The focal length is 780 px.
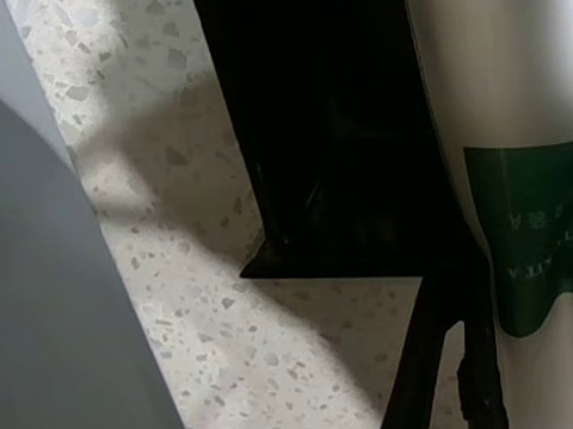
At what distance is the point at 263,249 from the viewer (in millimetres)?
144

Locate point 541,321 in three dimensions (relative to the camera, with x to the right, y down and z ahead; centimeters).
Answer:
(3.8, 1.6, 11.0)

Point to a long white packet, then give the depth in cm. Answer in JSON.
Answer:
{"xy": [535, 37], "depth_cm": 9.6}

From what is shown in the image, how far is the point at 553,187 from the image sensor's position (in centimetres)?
10.3

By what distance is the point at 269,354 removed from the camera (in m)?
0.23

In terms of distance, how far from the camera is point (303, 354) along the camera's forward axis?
22.2 centimetres

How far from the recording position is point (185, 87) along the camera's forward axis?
7.43 inches

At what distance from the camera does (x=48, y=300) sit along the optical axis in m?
1.13

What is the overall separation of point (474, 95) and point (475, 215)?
0.02 m

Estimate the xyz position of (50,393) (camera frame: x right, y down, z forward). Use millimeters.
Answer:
(-334, 266, 1228)

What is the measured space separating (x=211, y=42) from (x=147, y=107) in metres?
0.07

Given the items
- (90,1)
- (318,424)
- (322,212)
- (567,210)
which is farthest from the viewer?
(318,424)

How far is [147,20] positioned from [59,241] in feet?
3.01

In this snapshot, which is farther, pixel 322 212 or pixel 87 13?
pixel 87 13

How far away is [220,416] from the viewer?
24.6cm

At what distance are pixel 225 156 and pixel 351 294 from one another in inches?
1.88

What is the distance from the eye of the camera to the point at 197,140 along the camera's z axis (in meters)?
0.20
